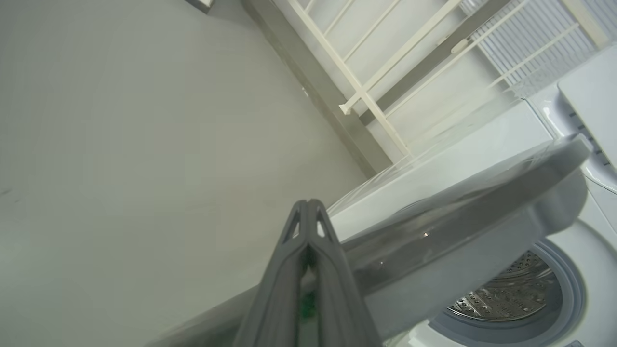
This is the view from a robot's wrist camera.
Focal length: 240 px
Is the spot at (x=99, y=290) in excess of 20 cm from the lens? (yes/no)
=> yes
